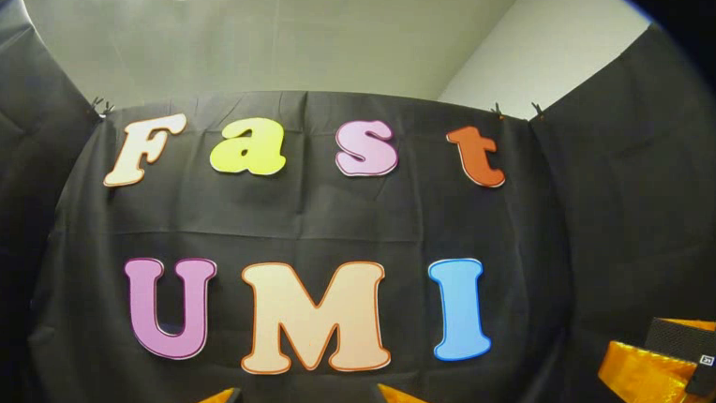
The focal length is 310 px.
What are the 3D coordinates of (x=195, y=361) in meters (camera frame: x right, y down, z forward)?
(-0.386, 0.429, 0.544)

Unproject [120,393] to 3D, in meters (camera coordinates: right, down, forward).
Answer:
(-0.660, 0.591, 0.470)

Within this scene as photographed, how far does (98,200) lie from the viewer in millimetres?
683

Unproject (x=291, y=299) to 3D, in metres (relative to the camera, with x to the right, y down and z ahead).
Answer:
(-0.149, 0.253, 0.637)

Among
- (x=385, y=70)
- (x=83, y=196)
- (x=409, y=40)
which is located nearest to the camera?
(x=83, y=196)

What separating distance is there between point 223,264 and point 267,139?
45.0 cm

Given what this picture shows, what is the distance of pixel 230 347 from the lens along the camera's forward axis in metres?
0.569

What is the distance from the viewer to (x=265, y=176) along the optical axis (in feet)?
2.643

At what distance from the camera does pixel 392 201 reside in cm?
80.8

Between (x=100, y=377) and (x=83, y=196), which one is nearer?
(x=100, y=377)

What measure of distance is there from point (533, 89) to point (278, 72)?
182.5 centimetres

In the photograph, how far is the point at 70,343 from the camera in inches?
18.85

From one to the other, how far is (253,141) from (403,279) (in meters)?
0.623

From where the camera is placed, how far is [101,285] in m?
0.576

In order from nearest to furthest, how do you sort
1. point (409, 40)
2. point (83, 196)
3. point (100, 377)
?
point (100, 377) < point (83, 196) < point (409, 40)

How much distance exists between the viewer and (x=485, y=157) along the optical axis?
92.0 centimetres

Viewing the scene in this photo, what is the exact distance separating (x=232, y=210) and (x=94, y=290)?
50.6 centimetres

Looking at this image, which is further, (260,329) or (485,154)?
(485,154)

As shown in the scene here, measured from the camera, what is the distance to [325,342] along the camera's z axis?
0.601m

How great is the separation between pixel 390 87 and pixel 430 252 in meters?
2.089

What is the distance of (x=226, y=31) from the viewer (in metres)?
1.660

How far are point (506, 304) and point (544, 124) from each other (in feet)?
2.538

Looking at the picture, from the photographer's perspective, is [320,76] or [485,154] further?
[320,76]
